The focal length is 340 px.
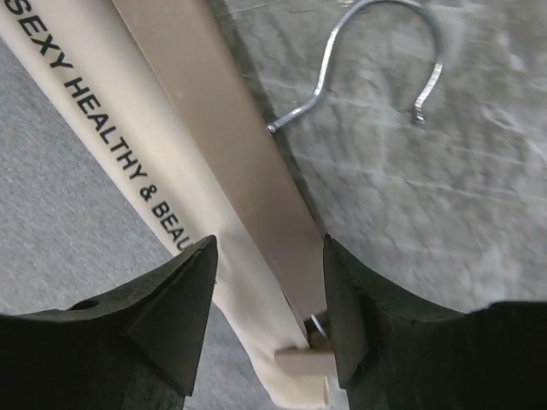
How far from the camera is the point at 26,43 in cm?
11.4

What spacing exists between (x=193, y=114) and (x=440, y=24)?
4.01 inches

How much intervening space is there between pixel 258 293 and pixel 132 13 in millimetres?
133

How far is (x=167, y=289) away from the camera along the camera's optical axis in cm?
8.8

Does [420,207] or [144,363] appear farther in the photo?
[420,207]

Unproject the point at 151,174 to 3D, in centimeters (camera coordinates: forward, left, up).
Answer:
(14.2, 5.4, 1.2)

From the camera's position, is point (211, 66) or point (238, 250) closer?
point (211, 66)

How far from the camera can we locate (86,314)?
0.065 metres

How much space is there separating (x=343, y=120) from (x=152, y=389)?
120mm

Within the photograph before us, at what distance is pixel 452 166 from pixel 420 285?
6.8 cm

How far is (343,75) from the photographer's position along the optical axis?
13.9 centimetres

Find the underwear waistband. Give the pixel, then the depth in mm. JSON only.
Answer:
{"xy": [111, 119], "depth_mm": 130}

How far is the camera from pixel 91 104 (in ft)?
0.414

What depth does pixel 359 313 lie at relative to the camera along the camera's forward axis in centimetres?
7.8

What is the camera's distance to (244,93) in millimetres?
132

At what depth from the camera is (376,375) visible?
0.067 meters

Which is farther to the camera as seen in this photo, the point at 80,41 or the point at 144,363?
the point at 80,41

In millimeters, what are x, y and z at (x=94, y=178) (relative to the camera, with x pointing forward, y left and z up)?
(167, 93, 12)

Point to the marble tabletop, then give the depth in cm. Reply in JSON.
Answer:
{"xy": [479, 196], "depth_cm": 15.6}
